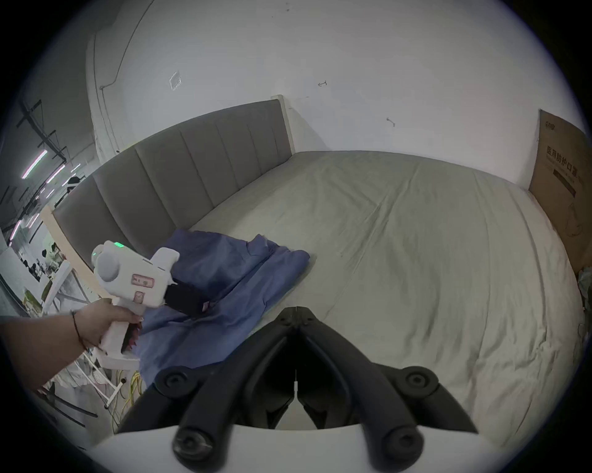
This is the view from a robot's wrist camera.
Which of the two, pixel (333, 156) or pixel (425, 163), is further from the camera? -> Pixel (333, 156)
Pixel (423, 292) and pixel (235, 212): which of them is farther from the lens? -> Pixel (235, 212)
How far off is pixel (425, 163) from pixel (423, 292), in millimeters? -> 676 mm
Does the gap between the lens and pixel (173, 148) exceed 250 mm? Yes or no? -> Yes
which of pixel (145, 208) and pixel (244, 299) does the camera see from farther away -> Pixel (145, 208)
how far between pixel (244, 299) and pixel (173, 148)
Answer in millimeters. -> 533 mm
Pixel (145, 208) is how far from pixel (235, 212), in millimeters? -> 305 mm
